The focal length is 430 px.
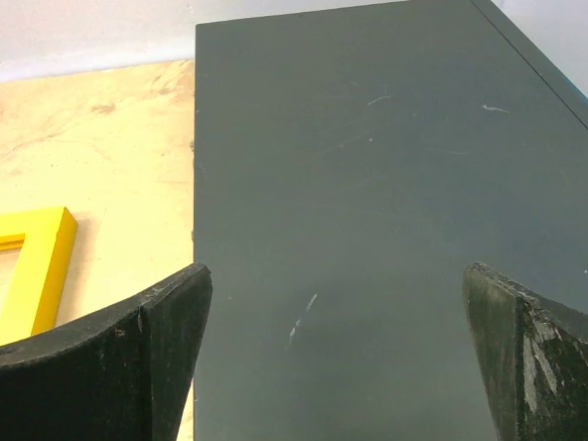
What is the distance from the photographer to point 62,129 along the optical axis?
1.325 ft

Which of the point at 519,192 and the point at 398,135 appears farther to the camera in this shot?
the point at 398,135

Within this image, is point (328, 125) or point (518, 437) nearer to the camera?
point (518, 437)

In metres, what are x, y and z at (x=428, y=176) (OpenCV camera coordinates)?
(0.085, -0.028, 0.264)

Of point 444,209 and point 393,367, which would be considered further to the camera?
point 444,209

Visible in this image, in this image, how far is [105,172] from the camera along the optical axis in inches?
14.19

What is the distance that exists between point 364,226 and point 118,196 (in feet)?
0.651

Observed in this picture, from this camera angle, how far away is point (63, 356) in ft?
0.248

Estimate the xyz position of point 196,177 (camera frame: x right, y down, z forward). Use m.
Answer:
(-0.061, -0.027, 0.283)

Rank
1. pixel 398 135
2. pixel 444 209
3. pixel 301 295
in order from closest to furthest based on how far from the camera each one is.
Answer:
pixel 301 295, pixel 444 209, pixel 398 135

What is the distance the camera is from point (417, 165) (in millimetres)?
271

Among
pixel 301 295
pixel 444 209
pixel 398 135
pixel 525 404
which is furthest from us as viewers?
pixel 398 135

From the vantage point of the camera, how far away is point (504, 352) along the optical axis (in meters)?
0.108

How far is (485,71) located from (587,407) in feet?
1.060

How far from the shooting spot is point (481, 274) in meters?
0.127

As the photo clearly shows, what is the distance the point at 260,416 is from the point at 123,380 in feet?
0.338

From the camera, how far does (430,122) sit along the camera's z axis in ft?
0.975

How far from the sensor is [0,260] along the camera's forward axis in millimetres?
310

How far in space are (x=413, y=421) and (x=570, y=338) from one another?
0.373 feet

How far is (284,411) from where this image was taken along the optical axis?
182 mm

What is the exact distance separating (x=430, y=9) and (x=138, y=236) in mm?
337

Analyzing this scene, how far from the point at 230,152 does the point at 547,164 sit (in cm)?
20.7

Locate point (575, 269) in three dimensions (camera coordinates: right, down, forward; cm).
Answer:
(14.7, 2.6, 21.0)
